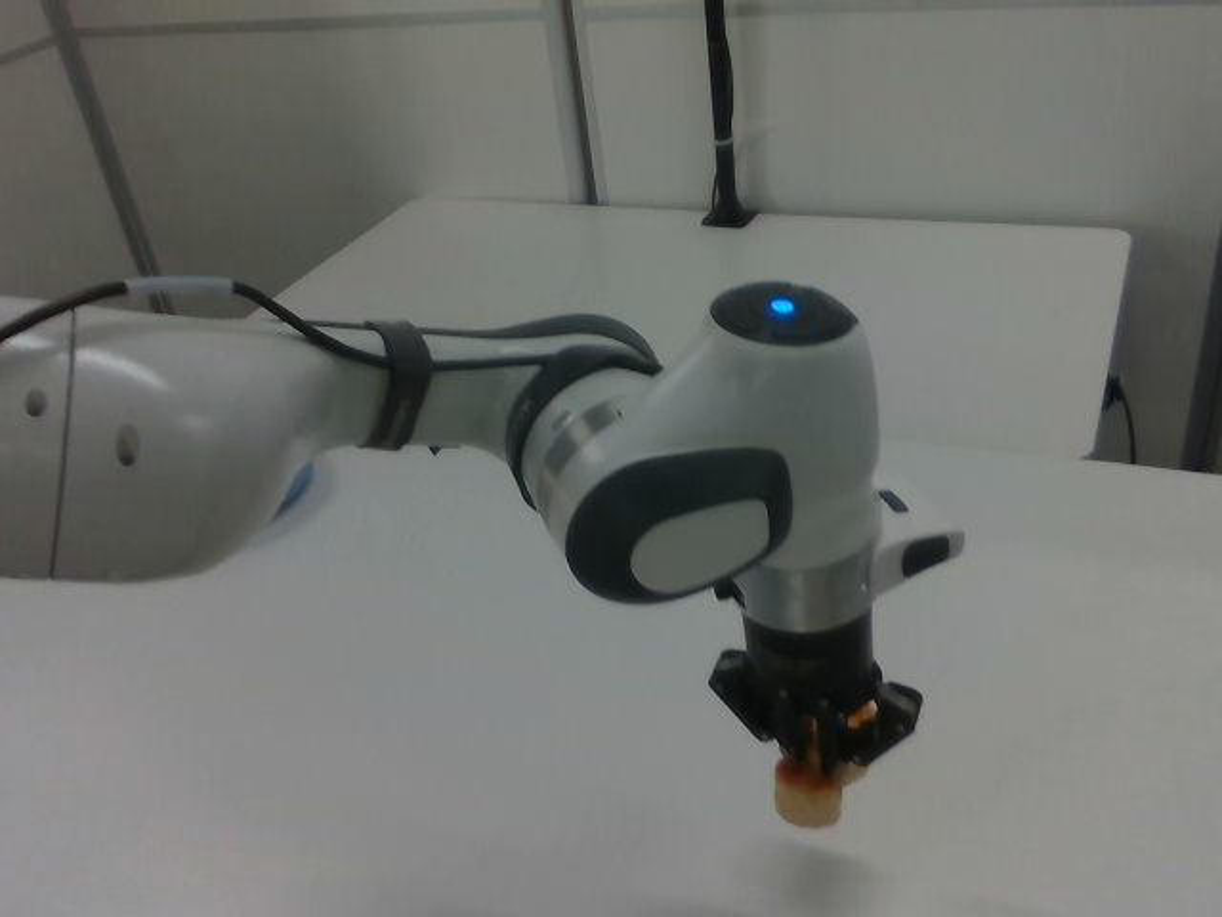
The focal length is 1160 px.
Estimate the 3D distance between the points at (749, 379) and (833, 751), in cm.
29.9
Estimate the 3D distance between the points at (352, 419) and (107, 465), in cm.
16.4
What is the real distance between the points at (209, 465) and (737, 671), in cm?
39.0
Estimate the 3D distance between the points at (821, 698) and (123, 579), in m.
0.400
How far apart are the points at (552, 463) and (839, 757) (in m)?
0.299
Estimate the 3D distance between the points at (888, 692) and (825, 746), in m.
0.062
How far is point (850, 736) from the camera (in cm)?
72.4
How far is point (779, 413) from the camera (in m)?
0.536
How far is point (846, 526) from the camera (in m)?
0.588
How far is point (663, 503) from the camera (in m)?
0.524
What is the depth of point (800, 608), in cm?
61.1
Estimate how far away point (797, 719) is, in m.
0.721
